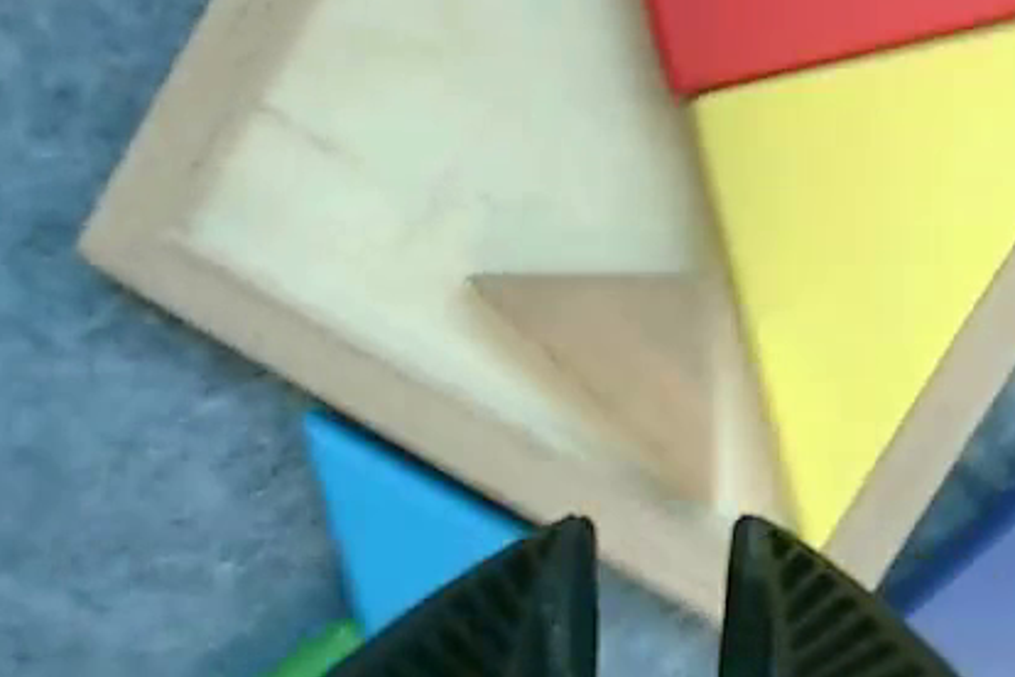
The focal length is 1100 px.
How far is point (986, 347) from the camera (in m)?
0.159
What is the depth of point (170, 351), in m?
0.160
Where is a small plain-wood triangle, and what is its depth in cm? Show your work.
Position in the image: (626, 337)
Edge pixels: (584, 393), (698, 281)
Size in pixels = √((698 - 584)² + (393 - 281)²) = 160 px
True size ≈ 2.3 cm
Depth = focal length × true size / size in pixels = 1100 × 2.3 / 160 = 15.8 cm
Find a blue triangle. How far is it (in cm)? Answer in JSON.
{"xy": [408, 528], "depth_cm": 16.0}
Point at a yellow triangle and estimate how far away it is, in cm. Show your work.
Position in the image: (876, 182)
Edge pixels: (717, 94), (993, 271)
Size in pixels = √((993 - 717)² + (271 - 94)²) = 328 px
True size ≈ 4.7 cm
Depth = focal length × true size / size in pixels = 1100 × 4.7 / 328 = 15.8 cm
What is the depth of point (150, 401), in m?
0.161
